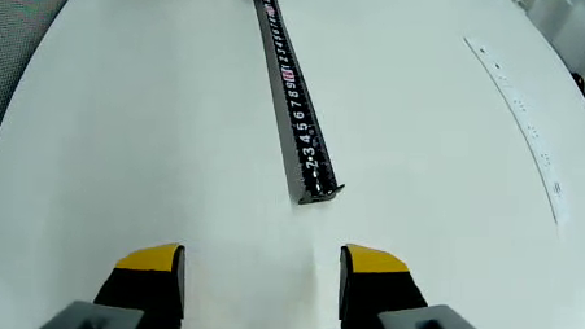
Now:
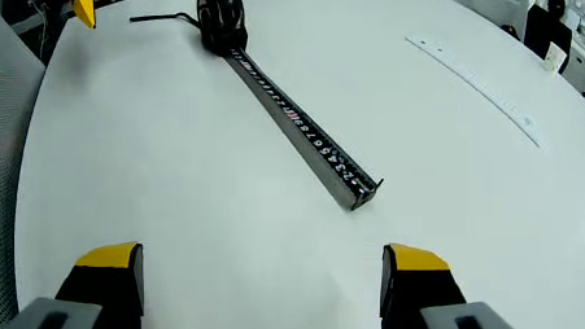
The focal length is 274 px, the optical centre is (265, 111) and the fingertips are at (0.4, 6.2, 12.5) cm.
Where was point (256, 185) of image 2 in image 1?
[226, 142]
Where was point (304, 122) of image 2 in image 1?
[297, 87]
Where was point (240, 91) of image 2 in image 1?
[252, 36]
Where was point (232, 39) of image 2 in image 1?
out of view
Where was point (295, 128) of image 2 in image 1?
[282, 91]
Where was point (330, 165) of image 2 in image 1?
[297, 144]
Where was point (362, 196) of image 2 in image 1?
[317, 194]
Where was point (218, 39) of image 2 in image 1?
out of view
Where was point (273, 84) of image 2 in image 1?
[286, 37]
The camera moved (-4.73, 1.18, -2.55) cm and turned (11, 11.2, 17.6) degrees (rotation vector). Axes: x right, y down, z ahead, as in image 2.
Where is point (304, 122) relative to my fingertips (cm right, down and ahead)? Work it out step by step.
Same point in image 1: (297, 87)
Lens distortion: small
With the camera's turn undone = (297, 87) rotated by (-11, -11.2, -17.6) degrees = (243, 139)
Disparity in x = 243 - 304 = -61 px
Pixels from centre = 243 - 265 = -22 px
Depth = (focal length · move right - pixels from centre · move ahead) / disparity = (274 · (-4.73) - (-22) · (-2.55)) / (-61) = (-1296.02 - 56.1) / (-61) = -1352.12 / (-61) = 22.2 cm
Right of the camera = (x - centre x) · depth / focal length = (304 - 265) · 22.2 / 274 = 3.2 cm
Down from the camera = (y - centre y) · depth / focal length = (122 - 111) · 22.2 / 274 = 0.9 cm
Offset = (right, down, depth) - fingertips = (3.2, 0.9, 22.2) - (0.4, 6.2, 12.5) = (2.8, -5.3, 9.7) cm
Between the fingers? no
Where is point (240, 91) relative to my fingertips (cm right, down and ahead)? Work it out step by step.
Same point in image 1: (252, 36)
Lens distortion: small
With the camera's turn undone = (252, 36) rotated by (-11, -11.2, -17.6) degrees = (185, 104)
Disparity in x = 185 - 240 = -55 px
Pixels from centre = 185 - 265 = -80 px
Depth = (focal length · move right - pixels from centre · move ahead) / disparity = (274 · (-4.73) - (-80) · (-2.55)) / (-55) = (-1296.02 - 204) / (-55) = -1500.02 / (-55) = 27.3 cm
Right of the camera = (x - centre x) · depth / focal length = (240 - 265) · 27.3 / 274 = -2.5 cm
Down from the camera = (y - centre y) · depth / focal length = (91 - 111) · 27.3 / 274 = -2.0 cm
Offset = (right, down, depth) - fingertips = (-2.5, -2.0, 27.3) - (0.4, 6.2, 12.5) = (-2.9, -8.2, 14.8) cm
Between the fingers? no
